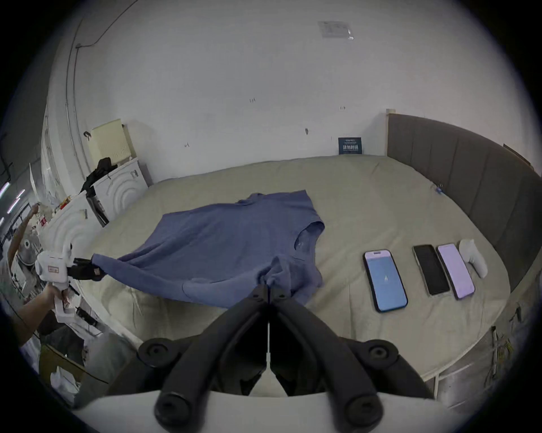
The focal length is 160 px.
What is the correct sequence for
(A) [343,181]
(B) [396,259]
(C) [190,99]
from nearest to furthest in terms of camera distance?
(B) [396,259]
(A) [343,181]
(C) [190,99]

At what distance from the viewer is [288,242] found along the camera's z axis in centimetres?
37.1

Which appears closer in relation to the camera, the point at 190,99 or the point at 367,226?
the point at 367,226

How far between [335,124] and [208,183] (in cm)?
92.7

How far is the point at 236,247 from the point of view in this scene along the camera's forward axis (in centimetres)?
37.8

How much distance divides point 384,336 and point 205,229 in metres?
0.52

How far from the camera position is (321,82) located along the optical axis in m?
0.77

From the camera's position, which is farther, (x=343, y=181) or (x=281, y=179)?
(x=281, y=179)

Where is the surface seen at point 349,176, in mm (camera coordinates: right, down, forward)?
(356, -184, 663)

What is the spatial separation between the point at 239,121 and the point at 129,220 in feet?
3.24

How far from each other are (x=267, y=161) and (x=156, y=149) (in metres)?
1.10

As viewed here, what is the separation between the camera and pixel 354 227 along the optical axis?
1.310 ft

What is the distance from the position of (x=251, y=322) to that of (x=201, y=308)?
290 mm

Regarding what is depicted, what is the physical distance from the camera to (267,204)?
520 mm

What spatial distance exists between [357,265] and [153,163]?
1820 millimetres

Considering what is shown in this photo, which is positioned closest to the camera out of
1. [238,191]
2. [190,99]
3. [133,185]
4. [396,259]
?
[396,259]

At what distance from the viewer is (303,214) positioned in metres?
0.46

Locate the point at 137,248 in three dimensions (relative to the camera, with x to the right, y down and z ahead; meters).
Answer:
(-0.515, 0.121, 0.470)

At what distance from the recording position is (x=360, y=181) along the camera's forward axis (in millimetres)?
602

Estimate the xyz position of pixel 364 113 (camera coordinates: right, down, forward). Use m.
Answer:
(0.640, -0.714, 0.834)

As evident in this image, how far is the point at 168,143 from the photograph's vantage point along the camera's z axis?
1.15 metres

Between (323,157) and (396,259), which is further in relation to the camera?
(323,157)

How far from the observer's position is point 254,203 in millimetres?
540
